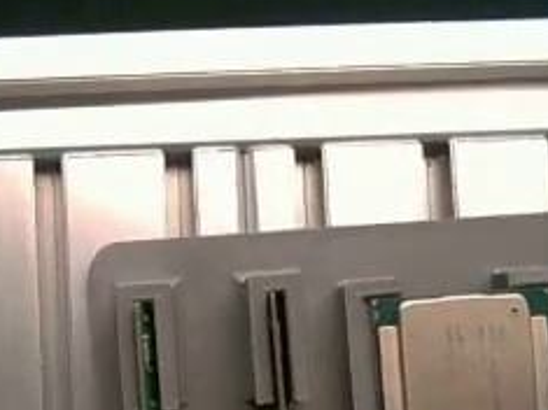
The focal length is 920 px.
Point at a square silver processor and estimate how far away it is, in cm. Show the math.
Location: (465, 343)
Opposite edges: (403, 376), (536, 366)
Span in pixels = √((536 − 403)² + (376 − 366)²) = 133 px
Actual span ≈ 3.8 cm
Distance from the camera = focal length × actual span ÷ span in pixels = 920 × 3.8 ÷ 133 = 26.3 cm
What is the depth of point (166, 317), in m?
0.25
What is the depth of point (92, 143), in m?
0.28
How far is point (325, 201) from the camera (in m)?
0.28
